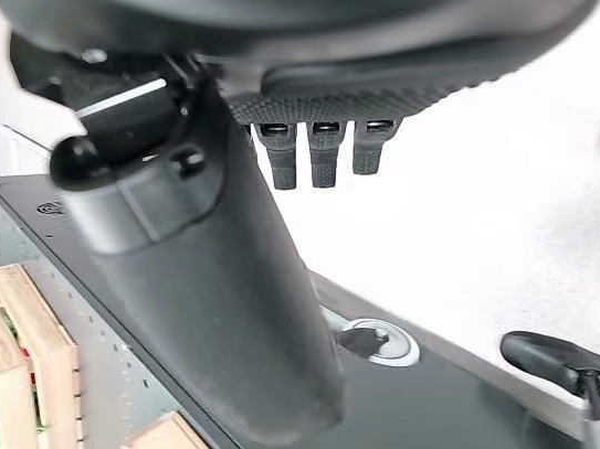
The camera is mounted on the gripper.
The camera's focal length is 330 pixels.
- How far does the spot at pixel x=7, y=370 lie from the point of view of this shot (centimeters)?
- 53.8 cm
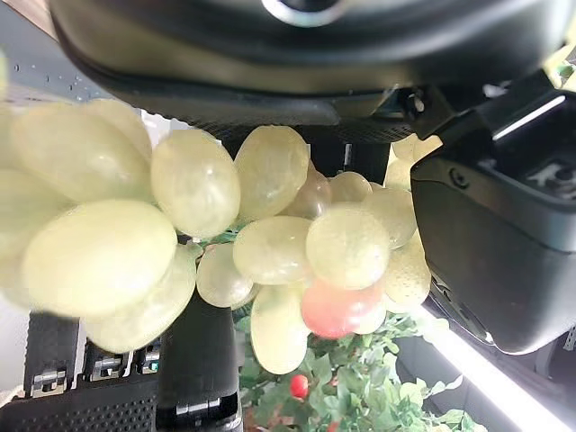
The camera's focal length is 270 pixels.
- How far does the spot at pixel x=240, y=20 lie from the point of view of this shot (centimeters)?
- 4.4 cm
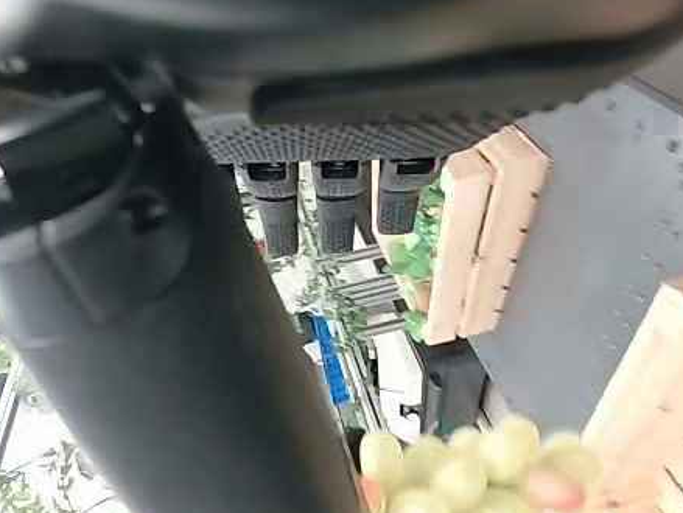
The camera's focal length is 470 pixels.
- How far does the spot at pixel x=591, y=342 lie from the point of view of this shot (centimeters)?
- 65.0 cm
